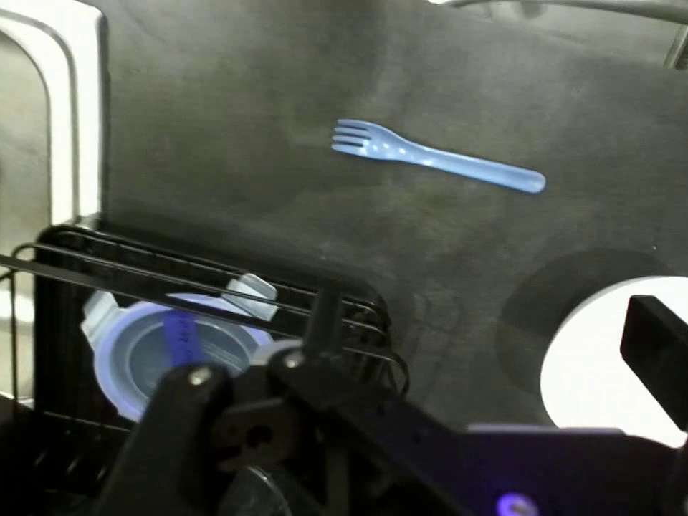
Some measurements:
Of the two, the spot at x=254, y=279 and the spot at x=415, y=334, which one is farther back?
The spot at x=415, y=334 is the more distant one.
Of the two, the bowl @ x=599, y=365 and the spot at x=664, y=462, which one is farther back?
The bowl @ x=599, y=365 is the more distant one.
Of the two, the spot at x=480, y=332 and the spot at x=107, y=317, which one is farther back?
The spot at x=480, y=332 is the more distant one.
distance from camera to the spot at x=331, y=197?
That's 437 mm.
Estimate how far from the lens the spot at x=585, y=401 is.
The depth is 482 mm.
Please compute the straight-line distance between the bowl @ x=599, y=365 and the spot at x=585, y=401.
Roughly 43 mm in a straight line.
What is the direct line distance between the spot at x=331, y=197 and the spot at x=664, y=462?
Approximately 369 mm.
